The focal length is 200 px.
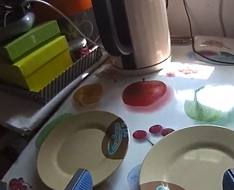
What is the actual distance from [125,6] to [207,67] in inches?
8.17

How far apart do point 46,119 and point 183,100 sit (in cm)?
29.9

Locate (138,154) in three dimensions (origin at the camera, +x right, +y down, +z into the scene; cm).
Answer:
(2.8, 8.0, 26.3)

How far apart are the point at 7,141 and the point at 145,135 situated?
745mm

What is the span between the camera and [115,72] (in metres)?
0.47

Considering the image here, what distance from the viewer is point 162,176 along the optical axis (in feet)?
0.70

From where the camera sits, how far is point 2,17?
45.4cm

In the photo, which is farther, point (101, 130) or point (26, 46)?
point (26, 46)

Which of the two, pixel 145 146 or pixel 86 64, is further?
pixel 86 64

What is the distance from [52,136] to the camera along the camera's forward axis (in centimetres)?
31.9

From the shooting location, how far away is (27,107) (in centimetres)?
46.5

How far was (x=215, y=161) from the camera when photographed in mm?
209

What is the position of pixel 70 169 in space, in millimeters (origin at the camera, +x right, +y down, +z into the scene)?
(-69, 101, 265)

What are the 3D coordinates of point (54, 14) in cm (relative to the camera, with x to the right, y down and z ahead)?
(-18.4, -22.8, 52.4)

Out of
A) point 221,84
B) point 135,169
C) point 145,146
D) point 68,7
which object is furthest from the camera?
point 68,7

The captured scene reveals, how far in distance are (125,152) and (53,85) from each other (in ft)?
0.91

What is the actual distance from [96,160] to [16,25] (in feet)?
1.30

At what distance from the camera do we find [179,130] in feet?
0.82

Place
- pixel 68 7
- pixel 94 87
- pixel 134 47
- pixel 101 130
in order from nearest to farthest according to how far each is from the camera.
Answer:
1. pixel 101 130
2. pixel 134 47
3. pixel 94 87
4. pixel 68 7

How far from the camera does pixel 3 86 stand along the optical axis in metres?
0.58

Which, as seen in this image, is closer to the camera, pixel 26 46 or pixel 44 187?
pixel 44 187

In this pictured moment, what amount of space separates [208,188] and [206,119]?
11.9cm

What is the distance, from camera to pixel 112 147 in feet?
0.88
